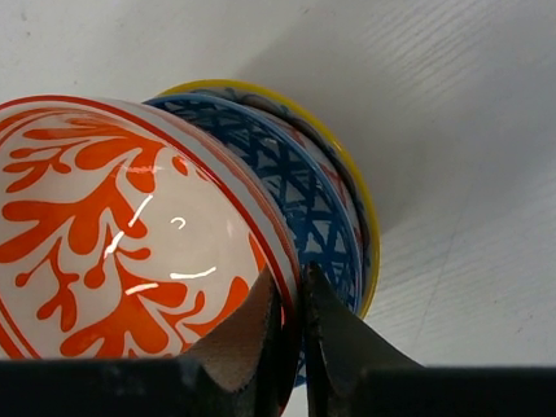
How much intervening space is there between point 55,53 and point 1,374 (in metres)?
0.274

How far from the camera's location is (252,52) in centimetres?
22.9

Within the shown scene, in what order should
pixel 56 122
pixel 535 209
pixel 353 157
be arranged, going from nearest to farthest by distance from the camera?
pixel 56 122
pixel 535 209
pixel 353 157

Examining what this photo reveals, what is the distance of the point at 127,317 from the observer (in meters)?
0.191

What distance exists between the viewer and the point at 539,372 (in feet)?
0.109

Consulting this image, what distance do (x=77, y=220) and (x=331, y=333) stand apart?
122 mm

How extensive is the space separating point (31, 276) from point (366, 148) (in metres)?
0.140

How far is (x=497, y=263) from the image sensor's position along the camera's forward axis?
0.215 m

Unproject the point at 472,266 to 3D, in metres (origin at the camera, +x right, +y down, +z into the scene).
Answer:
(0.085, 0.025, 0.219)

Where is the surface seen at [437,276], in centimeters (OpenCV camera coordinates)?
(7.2, 3.1, 22.7)

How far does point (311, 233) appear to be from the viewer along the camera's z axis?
6.52 inches

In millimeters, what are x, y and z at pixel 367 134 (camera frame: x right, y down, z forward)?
(39, -32, 219)

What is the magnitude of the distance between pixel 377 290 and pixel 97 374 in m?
0.217

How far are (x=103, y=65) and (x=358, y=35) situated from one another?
134mm

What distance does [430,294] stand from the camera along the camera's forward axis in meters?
0.231

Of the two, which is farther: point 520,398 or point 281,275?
point 281,275

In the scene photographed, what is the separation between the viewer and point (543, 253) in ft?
0.675

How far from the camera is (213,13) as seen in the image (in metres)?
0.230

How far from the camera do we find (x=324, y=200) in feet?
0.537

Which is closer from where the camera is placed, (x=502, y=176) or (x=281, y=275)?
(x=281, y=275)

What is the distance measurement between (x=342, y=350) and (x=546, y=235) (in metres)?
0.155

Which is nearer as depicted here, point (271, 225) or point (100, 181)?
point (271, 225)

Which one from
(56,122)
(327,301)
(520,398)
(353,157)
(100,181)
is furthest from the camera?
(353,157)
